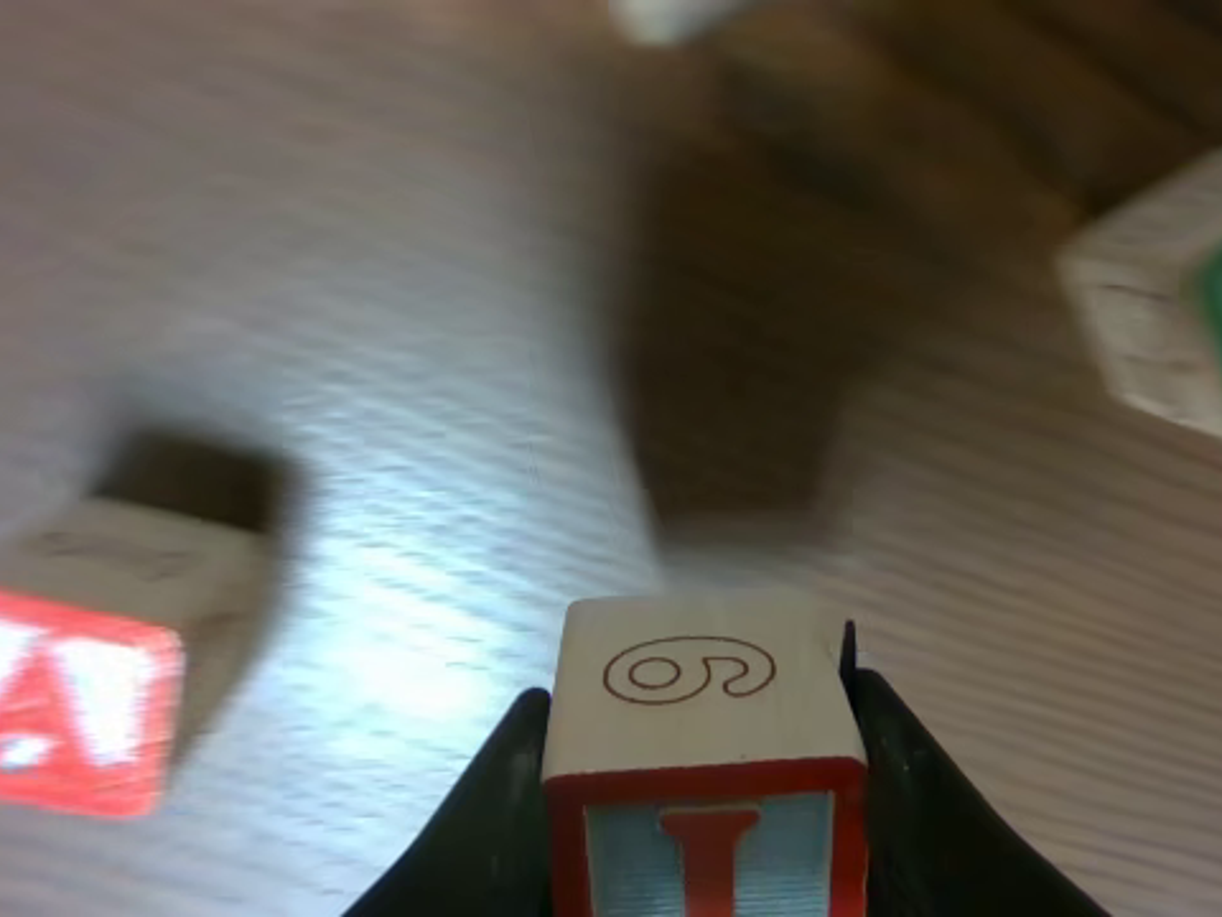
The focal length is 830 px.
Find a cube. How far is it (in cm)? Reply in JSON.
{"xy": [54, 676], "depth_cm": 10.3}
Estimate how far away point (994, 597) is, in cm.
14.3
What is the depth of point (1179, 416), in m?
0.121
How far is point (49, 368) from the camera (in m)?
0.122
